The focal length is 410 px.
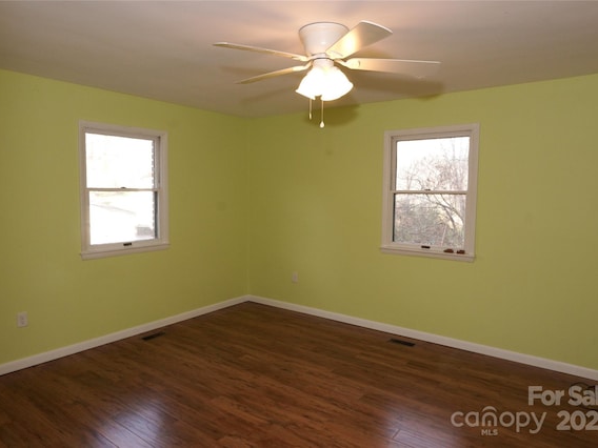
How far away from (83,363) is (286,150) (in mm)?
3057

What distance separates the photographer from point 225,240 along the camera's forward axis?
5.08 metres

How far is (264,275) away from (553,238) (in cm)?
322

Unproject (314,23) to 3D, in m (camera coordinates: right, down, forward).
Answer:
(0.08, -1.04, 2.10)

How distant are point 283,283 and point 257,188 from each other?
4.14ft

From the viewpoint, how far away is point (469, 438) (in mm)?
2441

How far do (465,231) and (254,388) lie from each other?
7.64ft

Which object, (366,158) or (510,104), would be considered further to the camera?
(366,158)

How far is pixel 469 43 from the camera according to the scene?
98.4 inches

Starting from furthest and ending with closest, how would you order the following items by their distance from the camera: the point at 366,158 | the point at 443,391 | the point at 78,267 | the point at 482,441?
the point at 366,158
the point at 78,267
the point at 443,391
the point at 482,441

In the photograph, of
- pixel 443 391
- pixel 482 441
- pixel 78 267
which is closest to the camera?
pixel 482 441

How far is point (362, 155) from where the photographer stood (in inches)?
171

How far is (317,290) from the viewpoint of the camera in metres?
4.78

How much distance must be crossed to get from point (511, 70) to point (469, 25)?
1.05 m

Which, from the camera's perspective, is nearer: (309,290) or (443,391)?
(443,391)

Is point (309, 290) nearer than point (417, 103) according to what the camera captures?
No

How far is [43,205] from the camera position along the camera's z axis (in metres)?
3.39

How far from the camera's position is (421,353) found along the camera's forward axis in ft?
12.1

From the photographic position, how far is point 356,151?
14.4 feet

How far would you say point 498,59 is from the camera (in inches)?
110

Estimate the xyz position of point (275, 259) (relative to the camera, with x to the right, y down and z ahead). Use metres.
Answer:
(-0.30, 0.45, 5.13)

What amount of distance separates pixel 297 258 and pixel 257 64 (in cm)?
254

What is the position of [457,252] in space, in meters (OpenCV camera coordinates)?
(1.48, 0.27, 3.80)
